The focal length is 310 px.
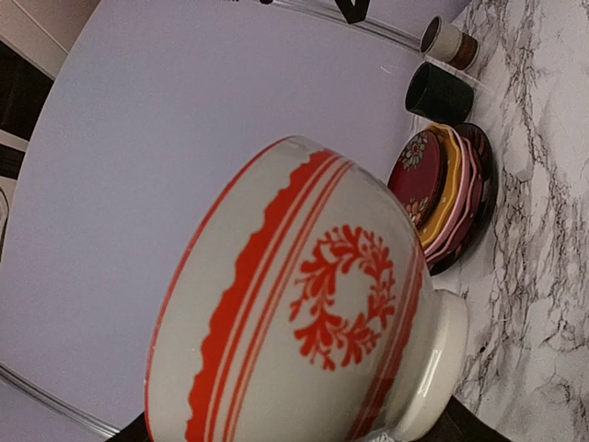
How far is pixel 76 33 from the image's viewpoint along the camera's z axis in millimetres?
1567

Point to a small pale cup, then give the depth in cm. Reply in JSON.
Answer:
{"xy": [447, 41], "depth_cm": 40.3}

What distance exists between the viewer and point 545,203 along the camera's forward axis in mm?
233

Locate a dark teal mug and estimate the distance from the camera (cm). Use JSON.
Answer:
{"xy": [441, 90], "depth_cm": 39.7}

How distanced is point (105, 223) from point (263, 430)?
0.722 m

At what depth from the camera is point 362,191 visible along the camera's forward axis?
7.0 centimetres

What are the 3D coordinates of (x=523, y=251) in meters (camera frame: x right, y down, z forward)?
(0.218, 0.024, 0.250)

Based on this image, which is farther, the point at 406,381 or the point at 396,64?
the point at 396,64

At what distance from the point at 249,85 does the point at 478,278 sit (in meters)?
0.608

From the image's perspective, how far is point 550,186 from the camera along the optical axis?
0.228 m

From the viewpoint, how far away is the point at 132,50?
0.634 metres

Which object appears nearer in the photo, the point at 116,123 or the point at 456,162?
the point at 456,162

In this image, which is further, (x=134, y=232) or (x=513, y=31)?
(x=134, y=232)

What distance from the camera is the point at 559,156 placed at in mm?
222

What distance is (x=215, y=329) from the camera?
0.051m

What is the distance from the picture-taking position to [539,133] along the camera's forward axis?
9.96 inches

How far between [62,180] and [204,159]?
1.265ft

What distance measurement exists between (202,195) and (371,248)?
627 millimetres

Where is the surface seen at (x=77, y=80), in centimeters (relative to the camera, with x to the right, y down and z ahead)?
(-59.4, -39.2, 61.8)
